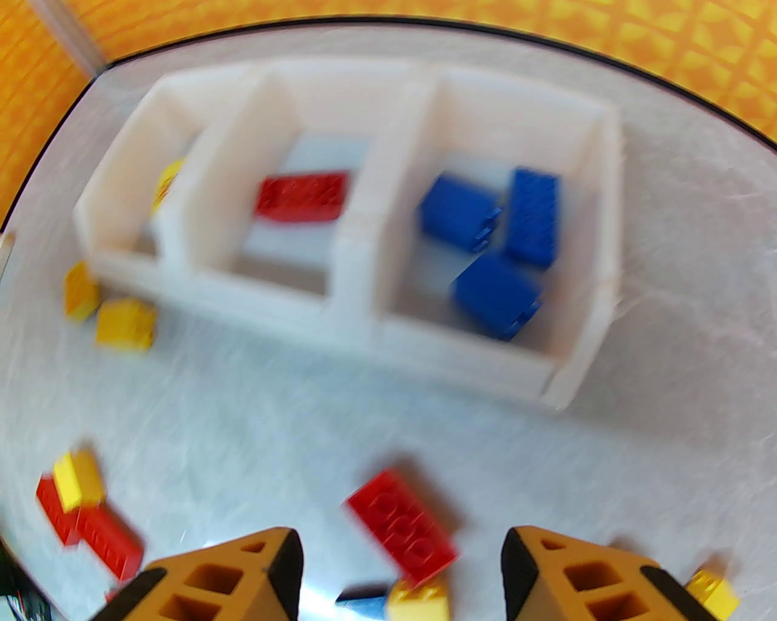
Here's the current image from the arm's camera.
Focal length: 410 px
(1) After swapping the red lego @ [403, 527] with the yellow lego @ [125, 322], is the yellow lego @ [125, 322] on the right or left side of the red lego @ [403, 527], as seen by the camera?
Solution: right
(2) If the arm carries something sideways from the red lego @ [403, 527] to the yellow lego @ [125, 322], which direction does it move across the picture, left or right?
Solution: left
